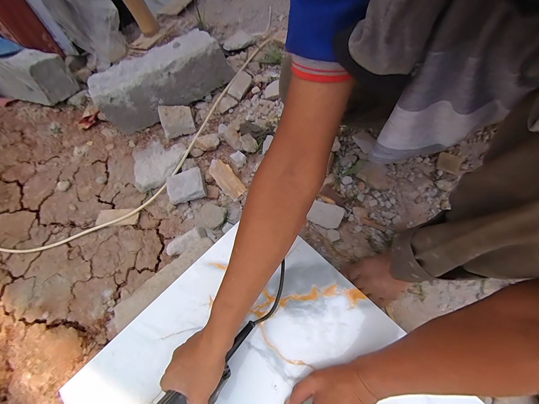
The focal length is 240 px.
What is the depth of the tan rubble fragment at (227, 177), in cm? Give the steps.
Opposite edges: (212, 160), (239, 196)
Real size ≈ 13.4 cm
Size in the image = sqrt((239 - 212)^2 + (196 - 160)^2) = 45 px
Distance from the camera = focal length * real size / size in the image = 240 * 13.4 / 45 = 71.5 cm
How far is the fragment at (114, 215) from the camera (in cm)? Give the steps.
Opposite edges: (96, 218), (139, 216)
Real size ≈ 12.4 cm
Size in the image = sqrt((139 - 96)^2 + (218 - 216)^2) = 43 px
Distance from the camera = focal length * real size / size in the image = 240 * 12.4 / 43 = 69.2 cm
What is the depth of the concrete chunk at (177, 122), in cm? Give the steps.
Opposite edges: (160, 122), (194, 122)
Real size ≈ 11.3 cm
Size in the image = 194 - 160 = 34 px
Distance from the camera = focal length * real size / size in the image = 240 * 11.3 / 34 = 79.8 cm
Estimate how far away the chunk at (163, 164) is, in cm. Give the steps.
Opposite edges: (134, 179), (186, 147)
Real size ≈ 19.1 cm
Size in the image = sqrt((186 - 134)^2 + (179 - 147)^2) = 61 px
Distance from the camera = focal length * real size / size in the image = 240 * 19.1 / 61 = 75.1 cm
